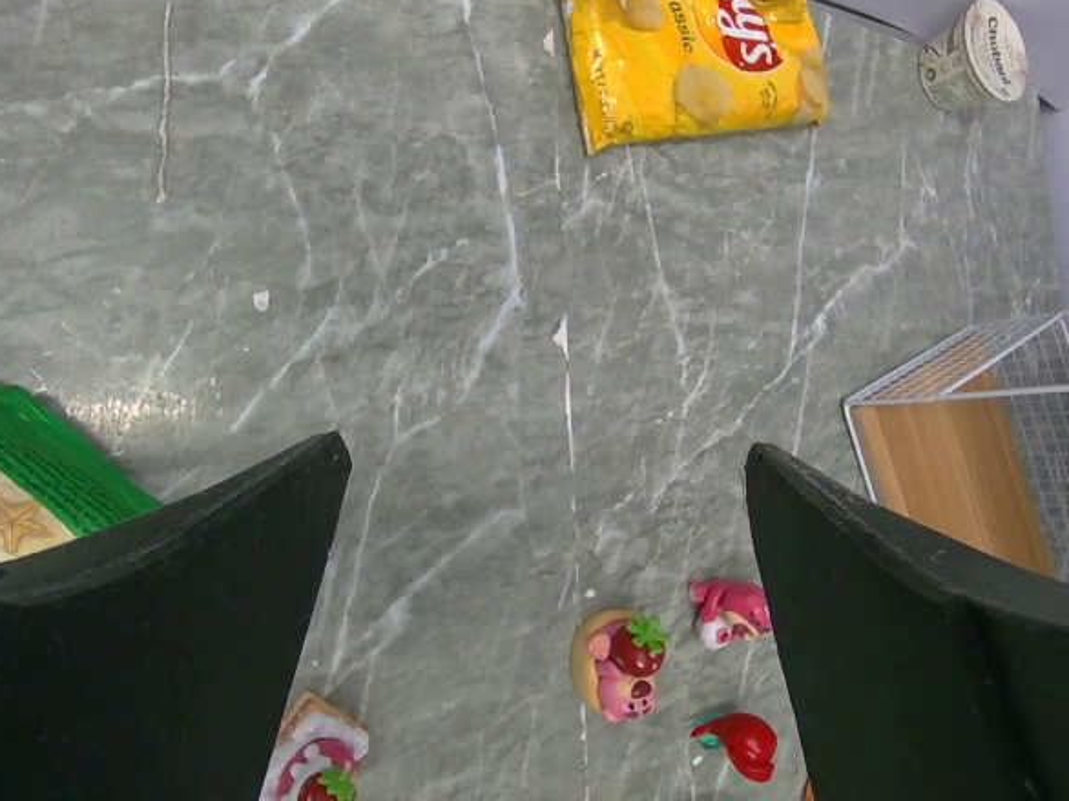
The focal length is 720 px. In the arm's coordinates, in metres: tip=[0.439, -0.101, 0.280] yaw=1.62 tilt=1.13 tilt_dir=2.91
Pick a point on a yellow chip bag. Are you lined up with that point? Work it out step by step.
Yellow chip bag: at (692, 33)
Spot straight below the gripper: (314, 472)
Offset right in the picture: about 0.223 m
Offset up in the picture: about 0.307 m
Picture right, in the arm's axes = (cos(yaw), sin(yaw)) = (cos(1.62), sin(1.62)) = (-0.049, 0.999)
Picture up, in the arm's axes = (-sin(yaw), cos(yaw)) = (-0.999, -0.049)
Move = offset right * picture right + offset up * picture up = 0.223 * (-0.049, 0.999) + 0.307 * (-0.999, -0.049) = (-0.318, 0.208) m
New position = tip + move = (0.439, -0.101) + (-0.318, 0.208) = (0.121, 0.107) m
Distance to move = sqrt((-0.318)^2 + 0.208^2) = 0.380 m
Lined up (within 0.02 m)? 0.380 >= 0.02, so no
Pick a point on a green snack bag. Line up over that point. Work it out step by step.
Green snack bag: at (55, 489)
Spot straight below the gripper: (314, 472)
Offset right in the picture: about -0.104 m
Offset up in the picture: about -0.010 m
Picture right, in the arm's axes = (cos(yaw), sin(yaw)) = (cos(1.62), sin(1.62)) = (-0.049, 0.999)
Picture up, in the arm's axes = (-sin(yaw), cos(yaw)) = (-0.999, -0.049)
Move = offset right * picture right + offset up * picture up = -0.104 * (-0.049, 0.999) + (-0.010) * (-0.999, -0.049) = (0.015, -0.103) m
New position = tip + move = (0.439, -0.101) + (0.015, -0.103) = (0.454, -0.204) m
Distance to move = sqrt(0.015^2 + (-0.103)^2) = 0.104 m
Already lined up (within 0.02 m)? 0.104 >= 0.02, so no
